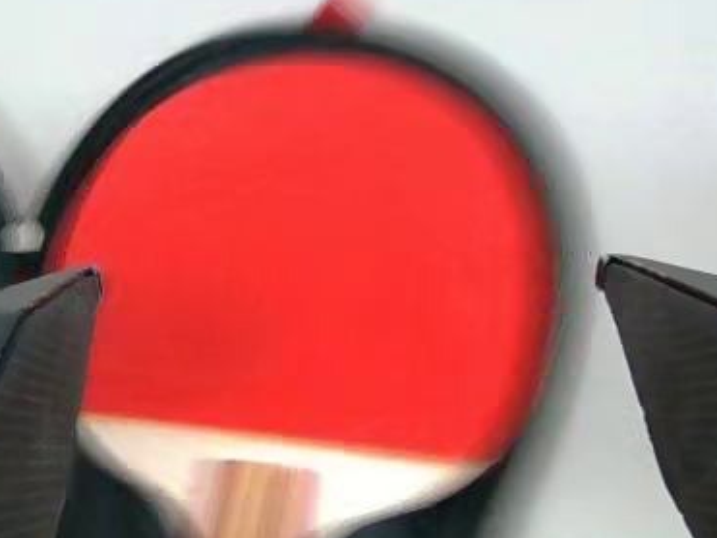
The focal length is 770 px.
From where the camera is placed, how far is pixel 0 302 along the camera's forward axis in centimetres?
8.0

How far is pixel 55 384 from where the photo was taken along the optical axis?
0.083 m

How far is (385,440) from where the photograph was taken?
0.239 meters

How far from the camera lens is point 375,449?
237 mm

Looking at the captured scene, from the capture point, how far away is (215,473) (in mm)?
231

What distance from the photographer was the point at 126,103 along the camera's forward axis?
0.287 meters

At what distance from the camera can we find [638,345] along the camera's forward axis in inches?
4.04

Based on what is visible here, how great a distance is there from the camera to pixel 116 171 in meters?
0.269
